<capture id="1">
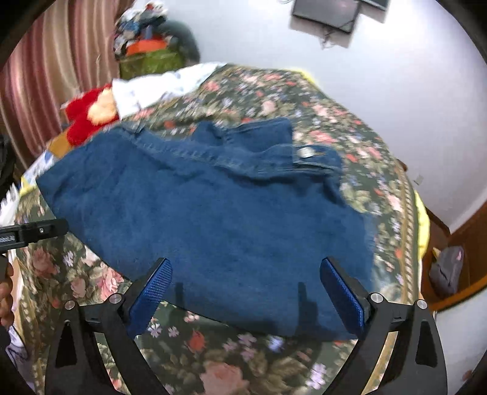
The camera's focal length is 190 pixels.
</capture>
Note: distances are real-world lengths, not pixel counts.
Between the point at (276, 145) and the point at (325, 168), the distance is 7.7 cm.
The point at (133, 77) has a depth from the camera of 106.0 cm.
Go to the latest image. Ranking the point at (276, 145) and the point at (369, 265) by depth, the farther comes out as the point at (276, 145).
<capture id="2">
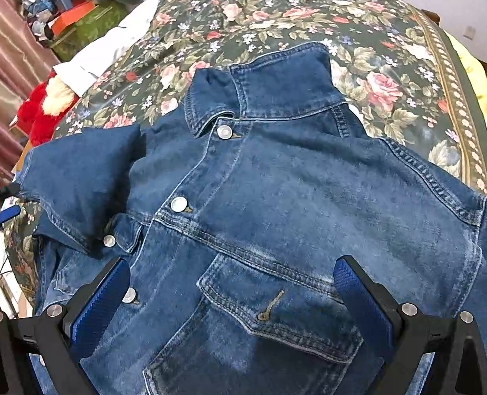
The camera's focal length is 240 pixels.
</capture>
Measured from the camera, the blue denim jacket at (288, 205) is 20.1 cm away.
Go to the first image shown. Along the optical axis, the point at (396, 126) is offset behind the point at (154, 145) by 67.7 cm.
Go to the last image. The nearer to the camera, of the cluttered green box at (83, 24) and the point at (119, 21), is the cluttered green box at (83, 24).
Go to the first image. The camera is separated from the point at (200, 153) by 27.4 cm.
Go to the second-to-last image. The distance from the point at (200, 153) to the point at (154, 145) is 8.8 cm.
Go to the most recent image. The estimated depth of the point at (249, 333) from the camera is 15.1 cm.
